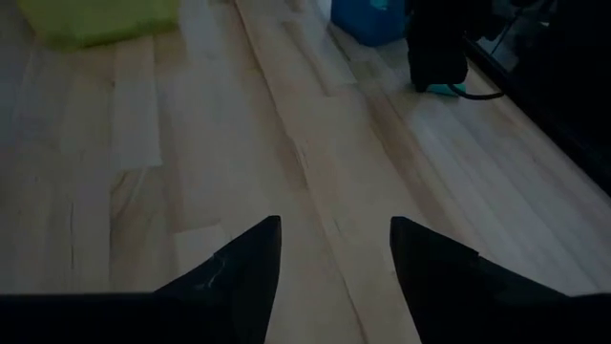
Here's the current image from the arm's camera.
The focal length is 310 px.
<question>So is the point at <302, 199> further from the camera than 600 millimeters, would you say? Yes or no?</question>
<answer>No</answer>
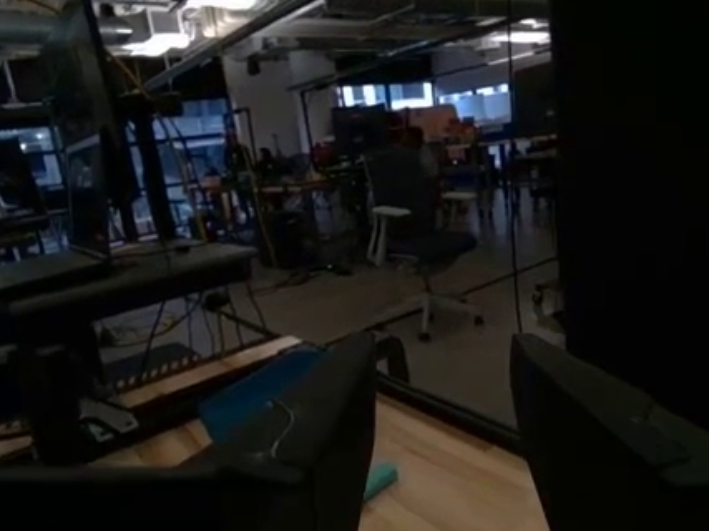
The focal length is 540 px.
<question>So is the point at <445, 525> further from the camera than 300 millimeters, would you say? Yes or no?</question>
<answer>Yes</answer>
